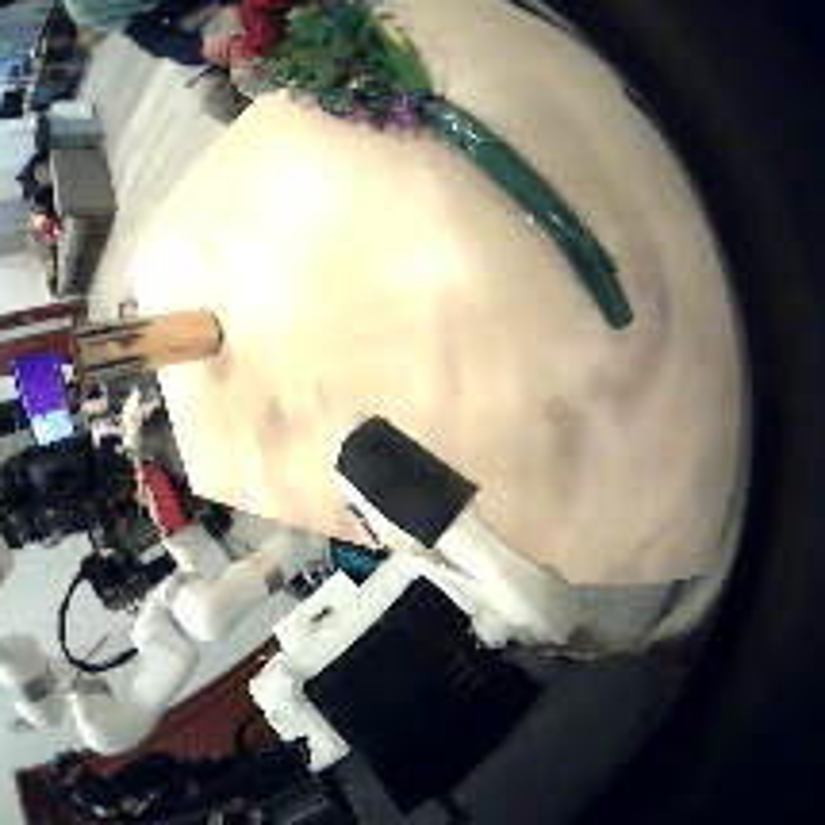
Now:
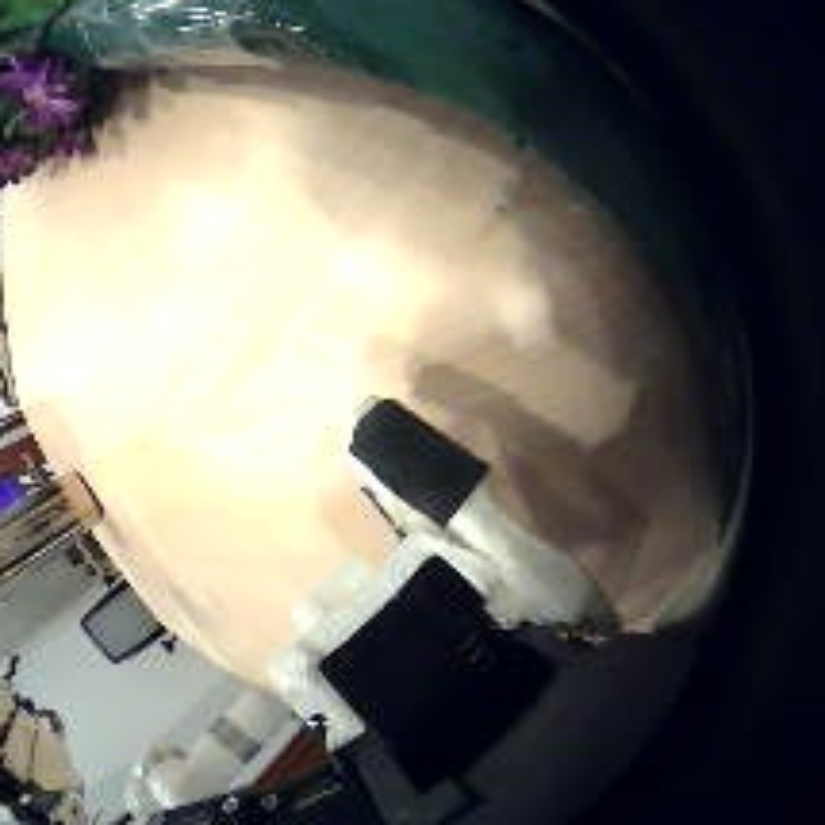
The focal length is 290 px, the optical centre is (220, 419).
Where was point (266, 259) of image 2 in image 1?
[450, 203]
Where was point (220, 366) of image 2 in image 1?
[419, 230]
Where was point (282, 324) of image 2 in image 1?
[449, 222]
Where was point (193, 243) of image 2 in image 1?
[424, 188]
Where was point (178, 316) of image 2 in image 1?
[406, 208]
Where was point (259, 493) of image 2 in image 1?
[416, 285]
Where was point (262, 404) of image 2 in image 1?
[433, 246]
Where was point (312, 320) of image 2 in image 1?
[459, 223]
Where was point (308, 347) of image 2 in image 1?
[456, 230]
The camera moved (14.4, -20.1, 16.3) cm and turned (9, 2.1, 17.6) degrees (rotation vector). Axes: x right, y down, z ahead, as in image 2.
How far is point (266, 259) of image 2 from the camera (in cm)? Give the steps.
In image 1: (450, 203)
Lens distortion: too large to triangulate
Depth ≈ 8.4 cm
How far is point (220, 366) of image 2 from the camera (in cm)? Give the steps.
In image 1: (419, 230)
Lens distortion: too large to triangulate
Depth ≈ 12.0 cm
